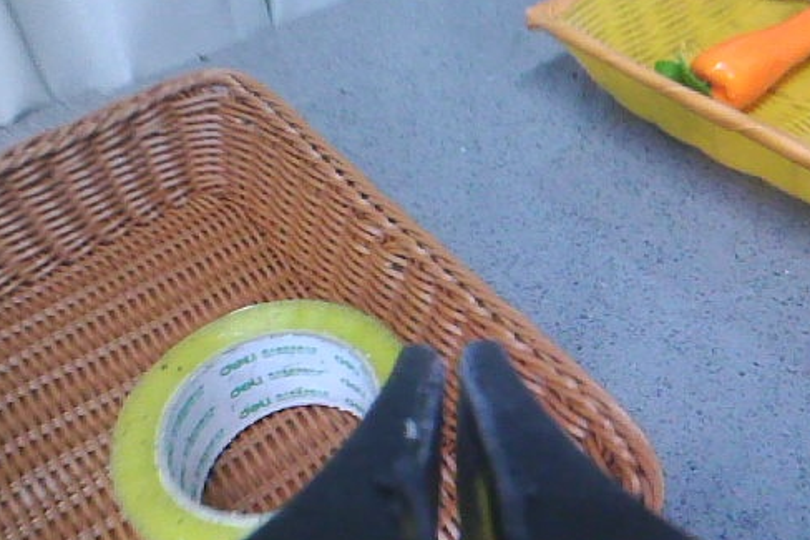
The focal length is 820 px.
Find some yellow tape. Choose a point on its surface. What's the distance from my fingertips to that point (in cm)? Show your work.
Where the fingertips would meet: at (441, 442), depth ≈ 11.6 cm
Yellow tape: at (264, 359), depth ≈ 31.6 cm
Ahead = object depth - fingertip depth = 31.6 - 11.6 = 20.0 cm
Right of the fingertips ≈ -6.9 cm
Down from the fingertips ≈ 2.5 cm
Distance = sqrt(ahead^2 + right^2 + down^2) = sqrt(20.0^2 + (-6.9)^2 + 2.5^2) = 21.3 cm
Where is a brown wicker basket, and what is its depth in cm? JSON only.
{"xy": [190, 201], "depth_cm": 45.1}
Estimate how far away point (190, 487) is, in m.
0.295
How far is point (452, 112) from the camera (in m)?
0.523
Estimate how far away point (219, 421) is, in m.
0.323
